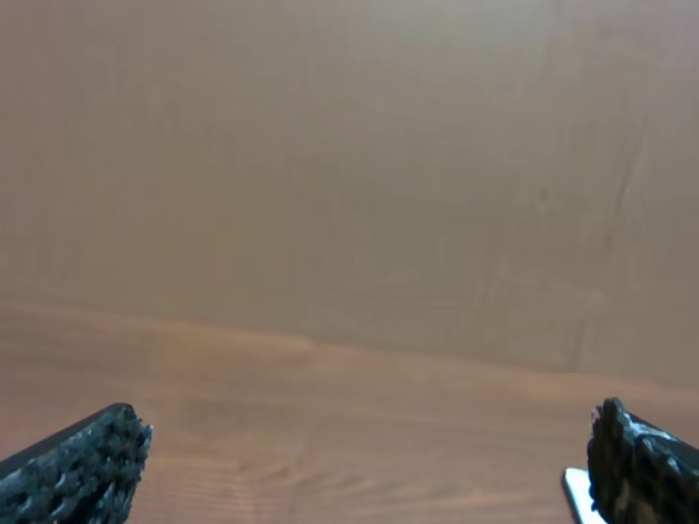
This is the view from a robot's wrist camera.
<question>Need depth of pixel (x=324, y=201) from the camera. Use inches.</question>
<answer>Roughly 24.0 inches.</answer>
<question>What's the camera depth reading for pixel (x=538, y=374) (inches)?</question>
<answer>That's 24.4 inches.</answer>
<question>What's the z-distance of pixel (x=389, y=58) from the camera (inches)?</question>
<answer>Around 22.1 inches.</answer>
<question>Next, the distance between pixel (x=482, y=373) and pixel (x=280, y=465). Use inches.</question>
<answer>Approximately 12.1 inches.</answer>
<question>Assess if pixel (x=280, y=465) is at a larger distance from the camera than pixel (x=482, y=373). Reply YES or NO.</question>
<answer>NO</answer>
